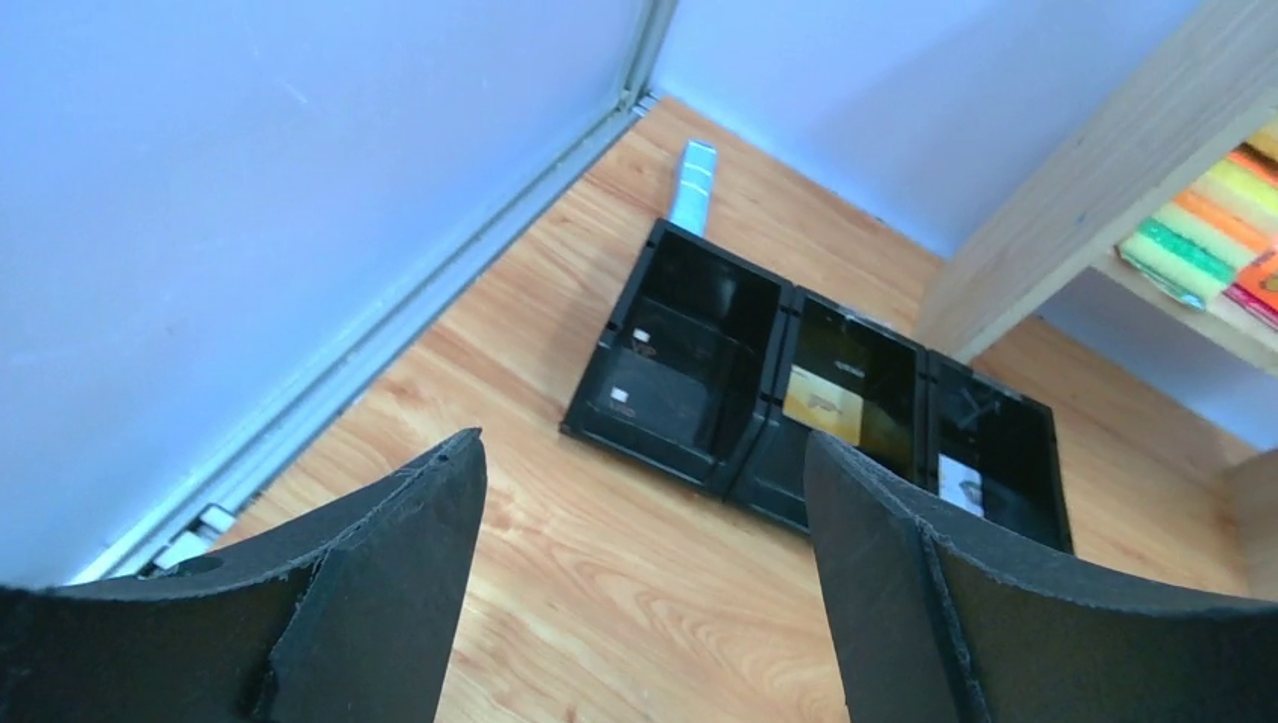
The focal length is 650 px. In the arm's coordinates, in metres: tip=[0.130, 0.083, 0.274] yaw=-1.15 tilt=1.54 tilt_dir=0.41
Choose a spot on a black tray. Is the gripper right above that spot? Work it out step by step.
Black tray: at (668, 405)
Spot straight below the gripper: (491, 681)
Error right in the image ≈ 0.103 m
Error up in the image ≈ 0.200 m
Image right, in the arm's axes = (cos(yaw), sin(yaw)) = (cos(-1.15), sin(-1.15)) = (0.408, -0.913)
Image up, in the arm's axes = (-sin(yaw), cos(yaw)) = (0.913, 0.408)
Move = error right × image right + error up × image up = 0.103 × (0.408, -0.913) + 0.200 × (0.913, 0.408) = (0.225, -0.012) m
Target = tip + move = (0.130, 0.083) + (0.225, -0.012) = (0.355, 0.071) m
Length of the move = √(0.225² + (-0.012)²) = 0.225 m
Lined up (within 0.02 m)? 0.225 ≥ 0.02, so no
